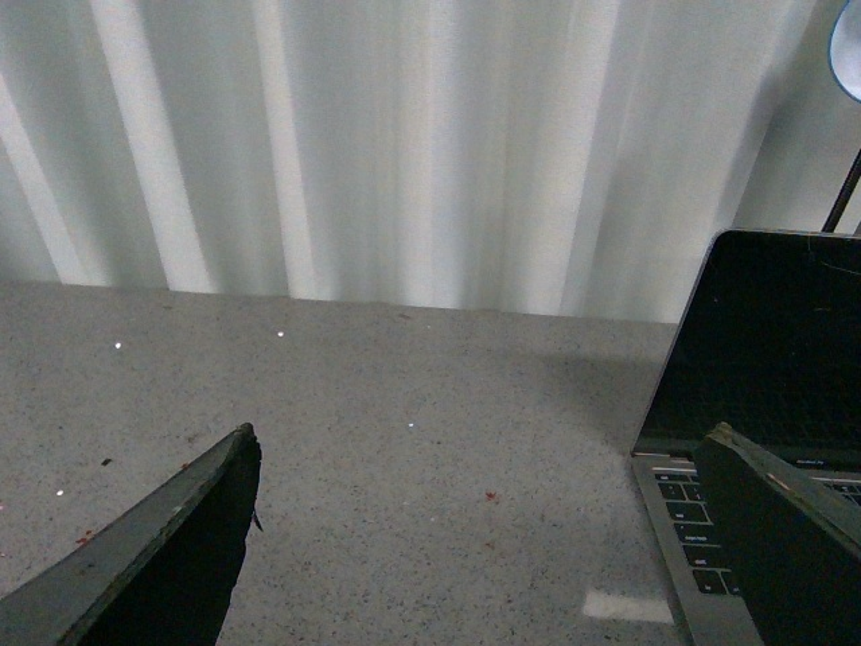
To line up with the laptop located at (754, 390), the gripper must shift right.
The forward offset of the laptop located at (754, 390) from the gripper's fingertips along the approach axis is 9.5 inches.
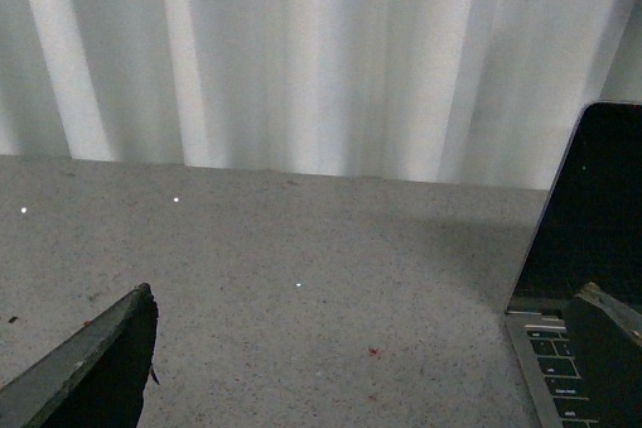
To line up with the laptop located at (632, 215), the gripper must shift right.
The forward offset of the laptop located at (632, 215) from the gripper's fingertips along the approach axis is 9.4 inches.
